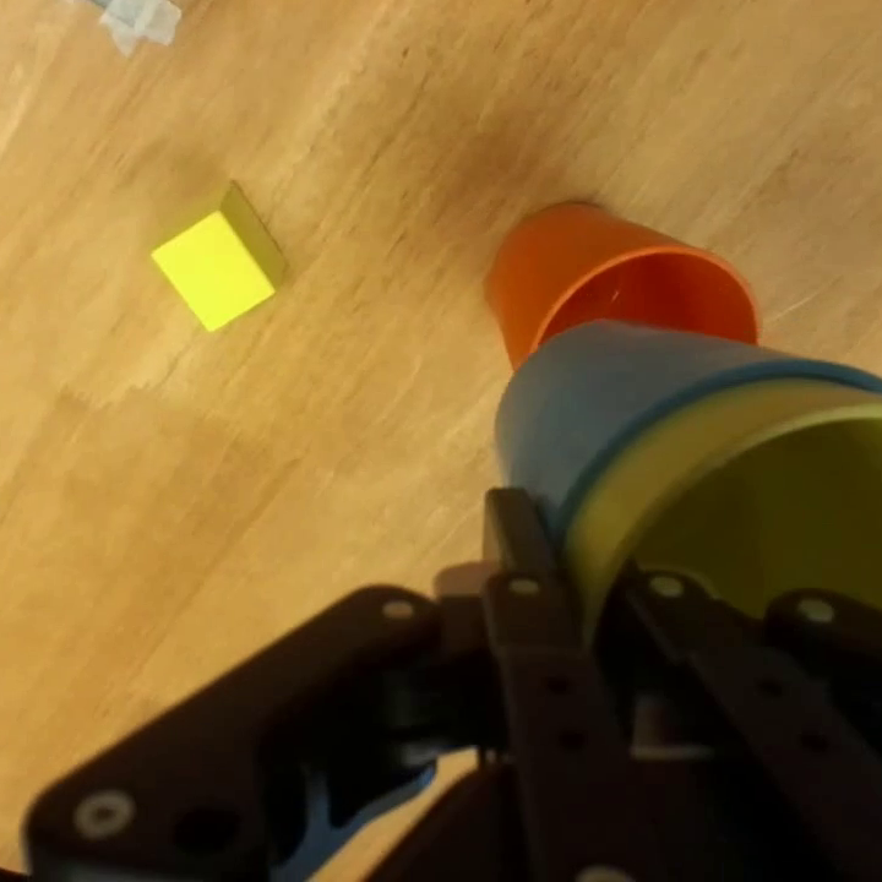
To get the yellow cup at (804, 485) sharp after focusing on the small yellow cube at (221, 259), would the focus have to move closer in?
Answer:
Yes.
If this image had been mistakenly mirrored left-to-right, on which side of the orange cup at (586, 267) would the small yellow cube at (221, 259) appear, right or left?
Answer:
Right.
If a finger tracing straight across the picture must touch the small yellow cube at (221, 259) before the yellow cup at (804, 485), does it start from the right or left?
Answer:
Left.
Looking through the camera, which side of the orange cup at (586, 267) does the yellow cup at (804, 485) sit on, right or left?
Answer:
Right.
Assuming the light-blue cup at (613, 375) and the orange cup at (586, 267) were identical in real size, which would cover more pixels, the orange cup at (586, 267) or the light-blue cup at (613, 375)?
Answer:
The light-blue cup.
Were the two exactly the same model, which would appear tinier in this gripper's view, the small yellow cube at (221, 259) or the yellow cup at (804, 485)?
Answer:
The small yellow cube.
